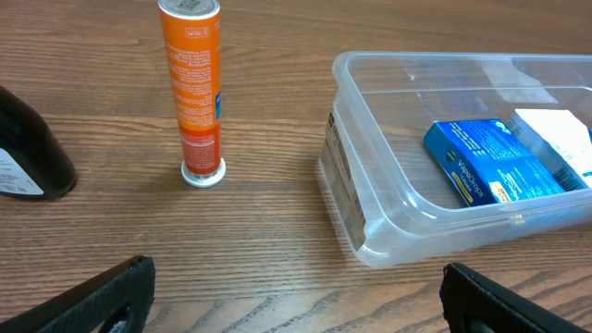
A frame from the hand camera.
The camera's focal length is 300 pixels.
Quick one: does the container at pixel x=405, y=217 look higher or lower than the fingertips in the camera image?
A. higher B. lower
A

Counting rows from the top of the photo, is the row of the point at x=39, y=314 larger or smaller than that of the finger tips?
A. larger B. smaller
A

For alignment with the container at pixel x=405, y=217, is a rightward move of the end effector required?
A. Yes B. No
A

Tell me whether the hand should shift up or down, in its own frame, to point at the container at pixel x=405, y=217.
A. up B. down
B

